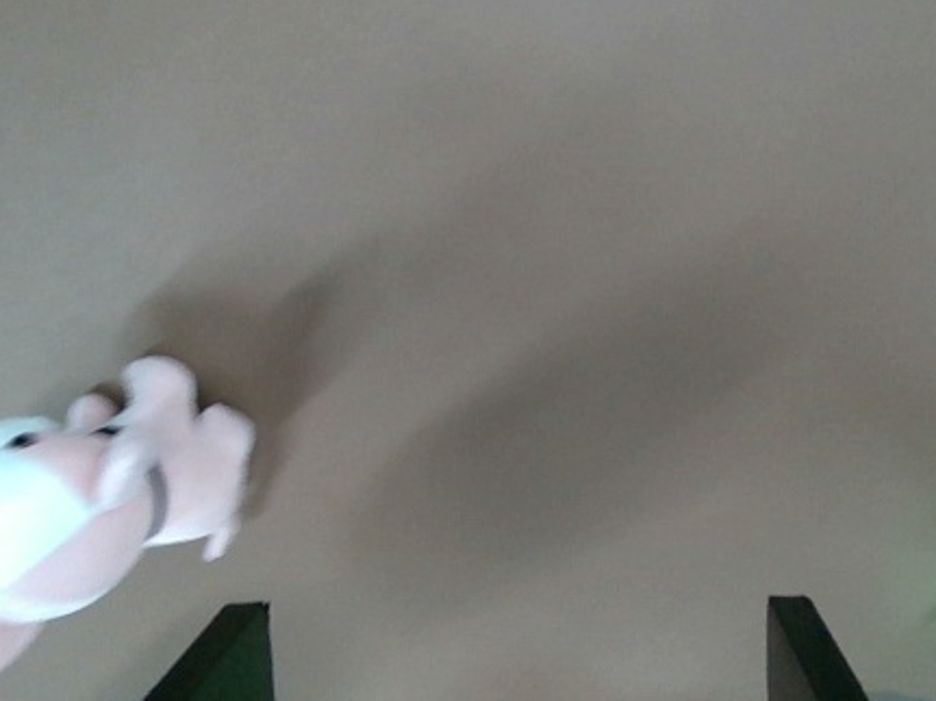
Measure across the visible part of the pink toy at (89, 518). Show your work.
Real span ≈ 9.9 cm
Opposite edges: (37, 419), (121, 578)
Apparent span = √((121 − 37)² + (578 − 419)²) = 180 px
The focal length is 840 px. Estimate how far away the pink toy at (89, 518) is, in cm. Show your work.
Distance = focal length × real span ÷ apparent span = 840 × 9.9 ÷ 180 = 46.2 cm
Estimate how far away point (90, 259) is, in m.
0.529
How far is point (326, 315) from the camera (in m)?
0.555
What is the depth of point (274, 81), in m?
0.494
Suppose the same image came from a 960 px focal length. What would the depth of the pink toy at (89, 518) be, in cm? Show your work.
Distance = focal length × real span ÷ apparent span = 960 × 9.9 ÷ 180 = 52.8 cm
